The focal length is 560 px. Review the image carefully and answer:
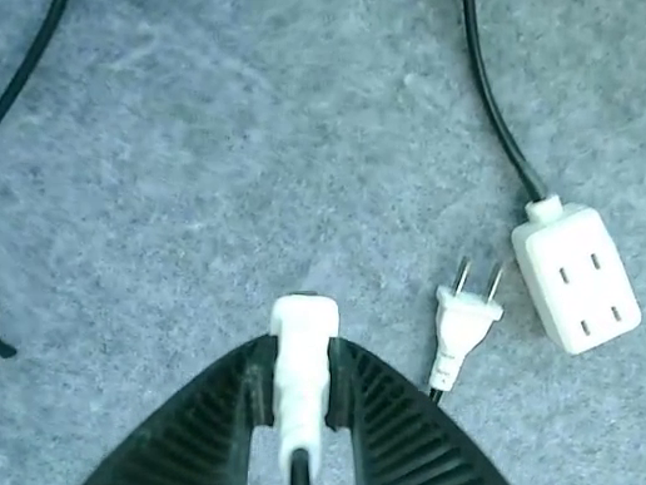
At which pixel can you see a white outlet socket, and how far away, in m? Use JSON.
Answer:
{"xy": [577, 276], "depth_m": 0.196}

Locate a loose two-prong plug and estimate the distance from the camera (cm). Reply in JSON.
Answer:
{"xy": [467, 318], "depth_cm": 20.8}

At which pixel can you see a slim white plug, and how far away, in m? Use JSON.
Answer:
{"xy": [303, 365], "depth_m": 0.118}

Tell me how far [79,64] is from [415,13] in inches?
4.44

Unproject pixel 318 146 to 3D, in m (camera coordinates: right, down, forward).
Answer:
(-0.001, -0.034, 0.200)

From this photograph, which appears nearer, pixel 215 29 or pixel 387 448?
pixel 387 448

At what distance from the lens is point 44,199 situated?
0.20 meters

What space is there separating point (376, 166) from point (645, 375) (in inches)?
5.67

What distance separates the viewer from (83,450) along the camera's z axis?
22.5cm

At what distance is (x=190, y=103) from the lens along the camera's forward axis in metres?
0.20

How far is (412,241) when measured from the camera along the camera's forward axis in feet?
0.69

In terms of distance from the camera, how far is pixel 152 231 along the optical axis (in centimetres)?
20.5

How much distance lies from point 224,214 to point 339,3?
0.08 meters

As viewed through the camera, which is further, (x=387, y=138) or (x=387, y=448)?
(x=387, y=138)

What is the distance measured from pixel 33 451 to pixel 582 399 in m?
0.22

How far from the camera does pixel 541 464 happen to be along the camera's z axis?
23.8 cm

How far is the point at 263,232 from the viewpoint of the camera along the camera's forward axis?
0.21 meters

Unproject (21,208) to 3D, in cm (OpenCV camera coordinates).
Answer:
(-10.4, -1.2, 20.1)

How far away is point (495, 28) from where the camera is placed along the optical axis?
0.637 ft
